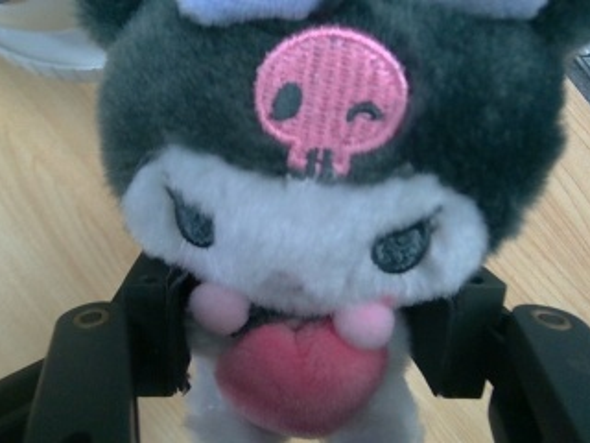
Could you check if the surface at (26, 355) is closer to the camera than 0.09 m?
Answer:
Nope
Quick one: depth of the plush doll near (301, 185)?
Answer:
0.066 m
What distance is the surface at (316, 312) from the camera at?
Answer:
0.074 m
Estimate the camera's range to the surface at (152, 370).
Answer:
0.074 m
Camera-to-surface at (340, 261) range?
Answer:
0.069 m
